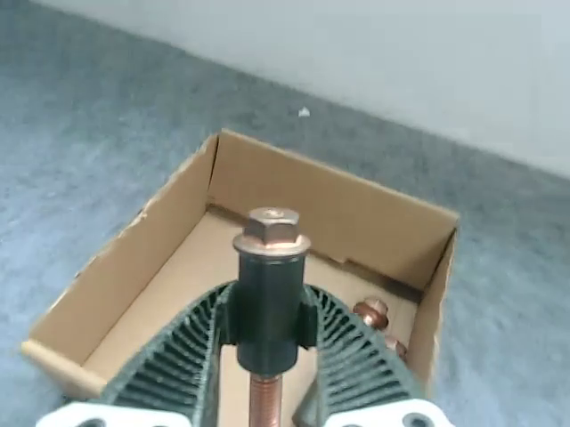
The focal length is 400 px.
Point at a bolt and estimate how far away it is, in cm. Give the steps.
Location: (372, 309)
Edge pixels: (362, 301), (387, 325)
Size in pixels = √((387 - 362)² + (325 - 301)²) = 35 px
Physical size ≈ 1.8 cm
Depth = focal length × physical size / size in pixels = 400 × 1.8 / 35 = 20.6 cm
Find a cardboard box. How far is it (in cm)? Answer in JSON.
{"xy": [383, 244], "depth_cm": 24.1}
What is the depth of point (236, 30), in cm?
38.0
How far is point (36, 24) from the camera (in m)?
0.419
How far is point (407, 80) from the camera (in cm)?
34.5
